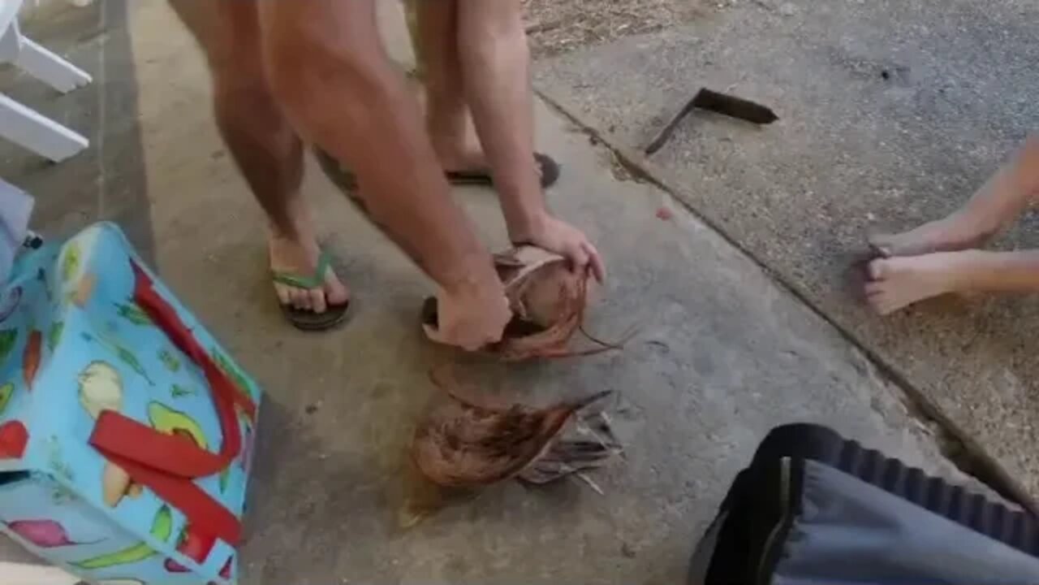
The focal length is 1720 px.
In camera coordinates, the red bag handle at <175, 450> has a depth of 1.7 metres.
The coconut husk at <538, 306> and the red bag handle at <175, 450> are 0.4 metres apart.
